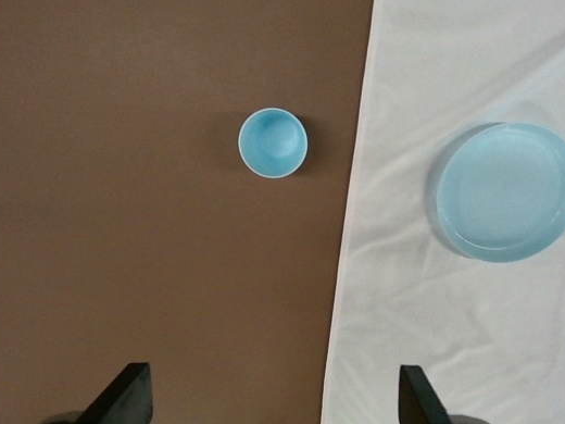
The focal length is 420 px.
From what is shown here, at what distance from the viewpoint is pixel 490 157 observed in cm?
52.5

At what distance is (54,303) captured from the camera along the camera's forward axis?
0.625 m

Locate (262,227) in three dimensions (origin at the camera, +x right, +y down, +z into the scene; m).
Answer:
(-0.027, 0.022, 0.576)

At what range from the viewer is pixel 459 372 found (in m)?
0.611

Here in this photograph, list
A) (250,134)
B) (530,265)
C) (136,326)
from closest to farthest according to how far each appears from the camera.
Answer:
(250,134) → (530,265) → (136,326)

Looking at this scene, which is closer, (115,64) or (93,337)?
(115,64)

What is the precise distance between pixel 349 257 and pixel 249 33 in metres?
0.313

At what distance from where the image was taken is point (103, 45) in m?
0.532

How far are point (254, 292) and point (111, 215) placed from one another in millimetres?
224

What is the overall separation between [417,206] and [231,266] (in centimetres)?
26.7

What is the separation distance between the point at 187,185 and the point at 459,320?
427 mm

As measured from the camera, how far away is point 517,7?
0.487m

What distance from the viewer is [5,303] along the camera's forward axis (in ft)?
2.066

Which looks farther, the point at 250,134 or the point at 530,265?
the point at 530,265

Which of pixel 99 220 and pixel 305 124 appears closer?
pixel 305 124

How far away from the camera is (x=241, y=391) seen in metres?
0.644

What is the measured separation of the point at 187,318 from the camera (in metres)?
0.617

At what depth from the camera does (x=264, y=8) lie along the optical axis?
509 mm

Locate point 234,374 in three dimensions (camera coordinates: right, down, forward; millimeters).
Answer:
(-74, 249, 637)

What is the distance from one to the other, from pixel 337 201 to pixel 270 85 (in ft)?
0.561

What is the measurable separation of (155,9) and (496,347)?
0.647 metres

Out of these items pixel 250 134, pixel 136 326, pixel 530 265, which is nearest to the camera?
pixel 250 134

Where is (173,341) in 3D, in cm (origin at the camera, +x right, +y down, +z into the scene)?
(-16.3, 19.5, 62.9)
